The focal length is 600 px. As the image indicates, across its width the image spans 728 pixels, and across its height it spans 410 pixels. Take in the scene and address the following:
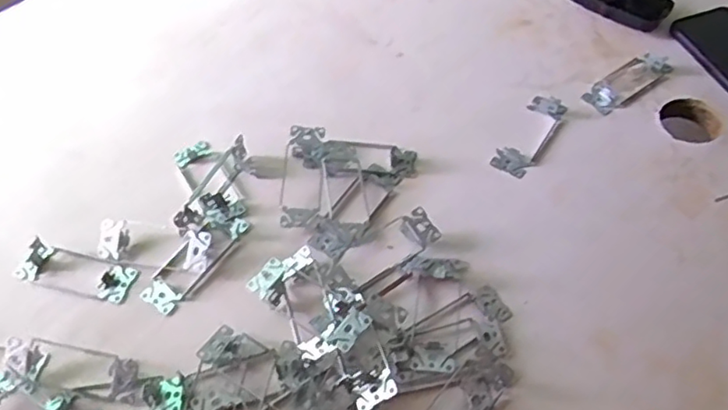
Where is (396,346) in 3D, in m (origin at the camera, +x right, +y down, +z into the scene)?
(0.025, 0.108, 0.453)

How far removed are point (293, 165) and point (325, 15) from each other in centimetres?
21.1

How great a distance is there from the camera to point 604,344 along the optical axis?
44.8 cm

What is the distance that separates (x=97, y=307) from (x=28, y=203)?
0.463 feet

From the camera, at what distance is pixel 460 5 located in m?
0.698

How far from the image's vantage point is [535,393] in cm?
43.3

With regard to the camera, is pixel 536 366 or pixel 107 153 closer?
pixel 536 366

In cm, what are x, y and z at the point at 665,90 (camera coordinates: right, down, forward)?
(30.0, -11.3, 58.2)

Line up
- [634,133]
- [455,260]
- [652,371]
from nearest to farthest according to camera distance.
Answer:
[652,371], [455,260], [634,133]

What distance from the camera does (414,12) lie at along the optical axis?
68.9 cm

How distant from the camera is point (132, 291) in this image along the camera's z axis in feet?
1.708

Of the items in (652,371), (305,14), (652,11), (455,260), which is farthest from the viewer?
(305,14)

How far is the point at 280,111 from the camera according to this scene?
2.055ft

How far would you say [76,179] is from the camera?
0.589 metres

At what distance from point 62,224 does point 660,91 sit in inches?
22.96

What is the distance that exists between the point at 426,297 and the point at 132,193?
29.7cm

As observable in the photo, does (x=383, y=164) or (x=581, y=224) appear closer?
(x=581, y=224)

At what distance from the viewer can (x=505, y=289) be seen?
485mm

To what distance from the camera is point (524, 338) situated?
18.00 inches

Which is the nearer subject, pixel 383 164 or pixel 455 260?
pixel 455 260

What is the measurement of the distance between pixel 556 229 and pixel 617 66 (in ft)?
0.700

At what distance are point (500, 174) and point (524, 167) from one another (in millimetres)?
23

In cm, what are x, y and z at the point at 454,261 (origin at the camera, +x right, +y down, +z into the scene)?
(7.7, 4.8, 50.1)
